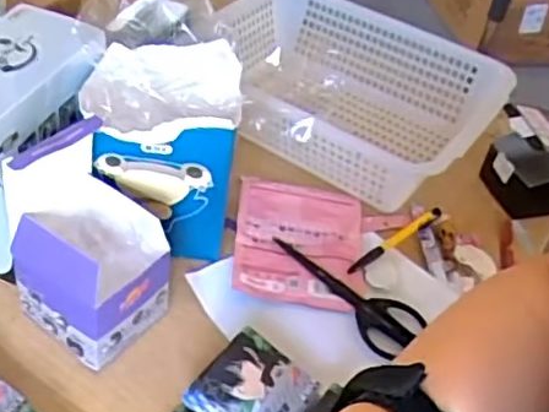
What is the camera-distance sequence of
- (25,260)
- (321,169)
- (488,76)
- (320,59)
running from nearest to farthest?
(25,260) < (321,169) < (488,76) < (320,59)

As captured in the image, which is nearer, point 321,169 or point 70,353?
point 70,353

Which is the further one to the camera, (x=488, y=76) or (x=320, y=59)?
(x=320, y=59)

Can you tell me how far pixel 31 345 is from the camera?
0.63 meters

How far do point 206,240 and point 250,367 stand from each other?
153mm

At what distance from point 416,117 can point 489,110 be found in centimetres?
12.3

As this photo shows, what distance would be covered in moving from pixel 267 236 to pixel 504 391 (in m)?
0.44

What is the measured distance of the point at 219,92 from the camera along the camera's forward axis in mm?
684

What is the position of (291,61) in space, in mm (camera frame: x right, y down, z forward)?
(24, -204, 1004)

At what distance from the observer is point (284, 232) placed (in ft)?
2.47

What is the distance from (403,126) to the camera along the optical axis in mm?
948

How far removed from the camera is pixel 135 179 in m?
0.64

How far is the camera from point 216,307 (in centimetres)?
68.2

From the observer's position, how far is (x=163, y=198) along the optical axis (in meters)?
0.66

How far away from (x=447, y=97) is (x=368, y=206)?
8.42 inches

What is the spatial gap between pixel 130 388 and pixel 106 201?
0.16 m

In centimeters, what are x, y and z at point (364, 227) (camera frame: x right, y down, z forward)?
(9.7, 2.3, 78.0)

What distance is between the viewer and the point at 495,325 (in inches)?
13.35

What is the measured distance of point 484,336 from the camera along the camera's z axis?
0.34 meters

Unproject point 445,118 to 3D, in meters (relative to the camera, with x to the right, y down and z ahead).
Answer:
(0.221, -0.114, 0.936)

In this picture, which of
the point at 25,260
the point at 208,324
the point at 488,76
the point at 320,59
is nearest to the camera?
the point at 25,260

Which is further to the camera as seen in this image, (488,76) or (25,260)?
(488,76)
